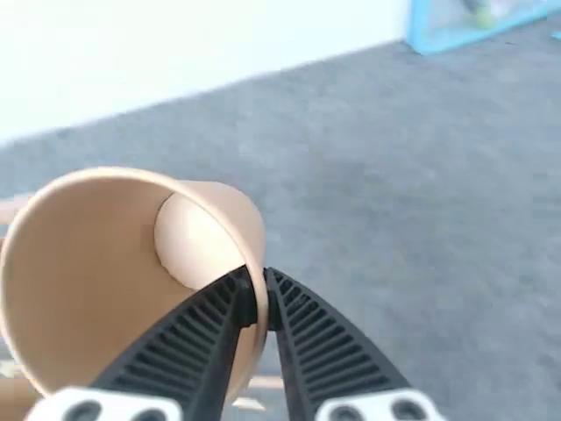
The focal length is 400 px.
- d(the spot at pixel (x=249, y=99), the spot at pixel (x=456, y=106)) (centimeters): 23
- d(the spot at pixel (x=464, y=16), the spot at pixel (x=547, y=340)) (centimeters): 35
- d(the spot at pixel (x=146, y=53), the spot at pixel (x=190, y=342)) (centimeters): 39
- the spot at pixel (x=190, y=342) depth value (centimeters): 10
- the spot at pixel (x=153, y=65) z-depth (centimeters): 43
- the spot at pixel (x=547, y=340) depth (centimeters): 33
